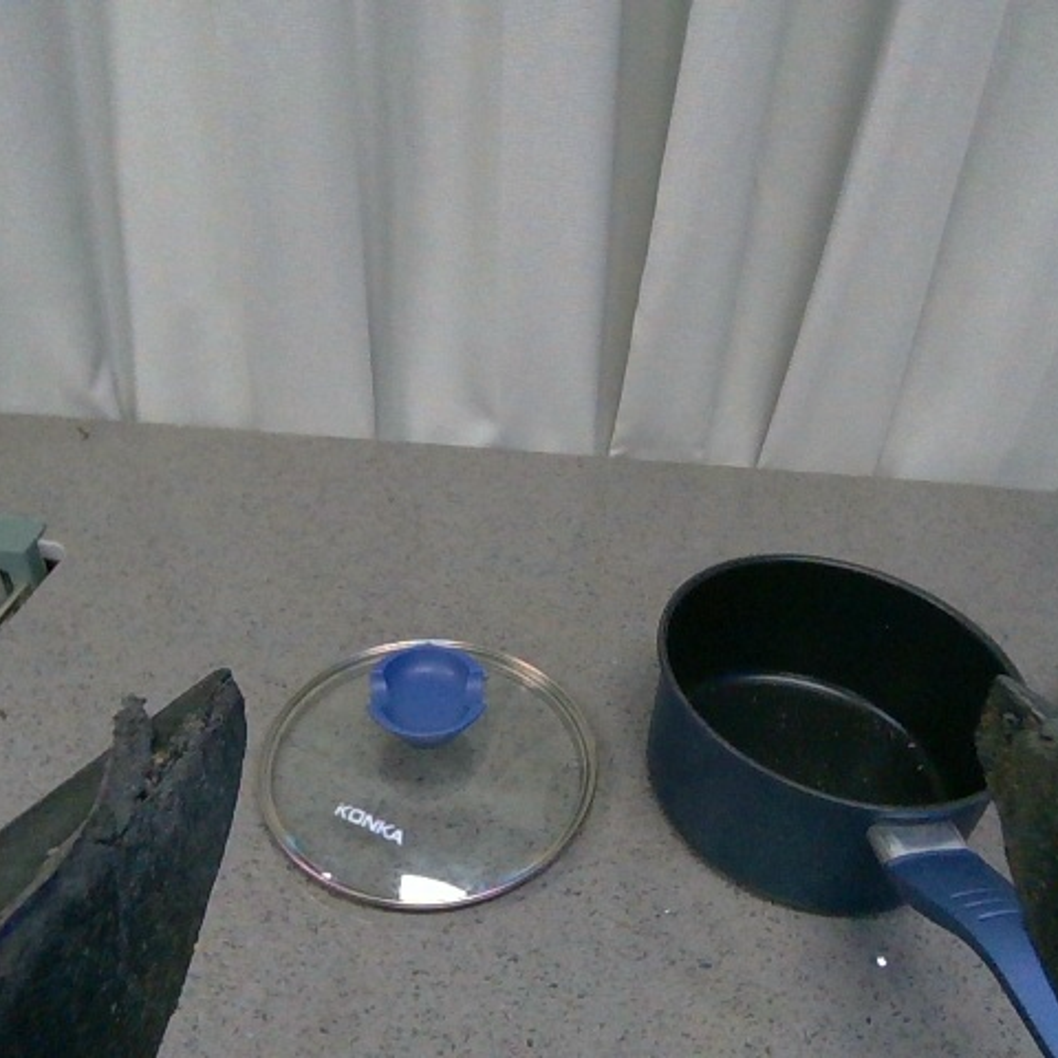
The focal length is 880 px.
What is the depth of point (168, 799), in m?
0.079
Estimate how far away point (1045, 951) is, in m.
0.088
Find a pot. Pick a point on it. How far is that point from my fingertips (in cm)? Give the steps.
Where the fingertips would meet: pixel (612, 703), depth ≈ 10.2 cm
Pot: pixel (821, 688), depth ≈ 50.1 cm
Ahead = object depth - fingertip depth = 50.1 - 10.2 = 39.9 cm
Right of the fingertips ≈ 16.0 cm
Down from the fingertips ≈ 6.4 cm
Straight-line distance = √(ahead² + right² + down²) = √(39.9² + 16.0² + 6.4²) = 43.5 cm
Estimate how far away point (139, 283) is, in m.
0.673
